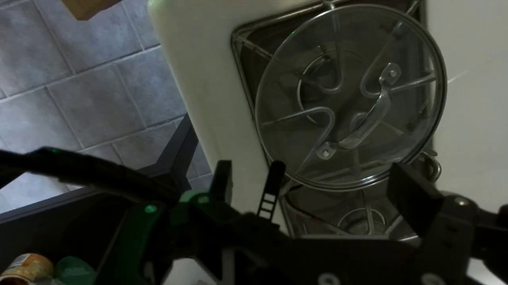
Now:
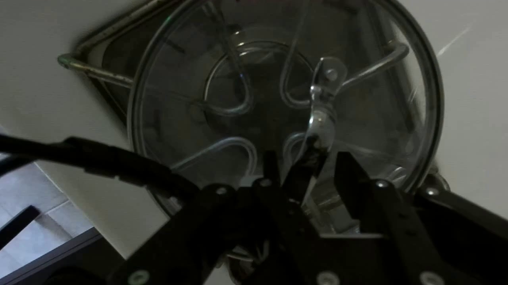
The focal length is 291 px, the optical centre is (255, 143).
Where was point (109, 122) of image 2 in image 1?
[239, 82]
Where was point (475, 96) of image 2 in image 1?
[466, 110]
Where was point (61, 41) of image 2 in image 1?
[228, 24]
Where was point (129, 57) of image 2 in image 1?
[264, 43]
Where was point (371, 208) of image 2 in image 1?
on the gripper
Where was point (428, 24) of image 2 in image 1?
[449, 60]
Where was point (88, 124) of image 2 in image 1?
[225, 80]
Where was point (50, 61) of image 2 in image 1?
[217, 35]
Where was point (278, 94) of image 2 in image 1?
[357, 84]
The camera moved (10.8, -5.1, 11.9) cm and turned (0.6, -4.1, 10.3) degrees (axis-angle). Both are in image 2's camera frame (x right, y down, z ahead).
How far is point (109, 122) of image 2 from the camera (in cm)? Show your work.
Same point in image 1: (239, 82)
Lens distortion: small
Corrected for the turn = (239, 82) rotated by (-0.6, 4.1, -10.3) degrees = (249, 87)
Shift in x = 249 - 109 = 140 px
Pixels from centre = 249 - 255 = -6 px
Depth = (focal length * move right - pixels from centre * move ahead) / shift = (291 * 10.8 - (-6) * 11.9) / 140 = (3142.8 - (-71.4)) / 140 = 3214.2 / 140 = 23.0 cm
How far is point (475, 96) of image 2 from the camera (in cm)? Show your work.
Same point in image 1: (466, 110)
Lens distortion: small
Corrected for the turn = (466, 110) rotated by (-0.6, 4.1, -10.3) degrees = (489, 70)
Shift in y = 70 - 96 = -26 px
Pixels from centre = 70 - 143 = -73 px
Depth = (focal length * move down - pixels from centre * move ahead) / shift = (291 * (-5.1) - (-73) * 11.9) / (-26) = (-1484.1 - (-868.7)) / (-26) = -615.4 / (-26) = 23.7 cm
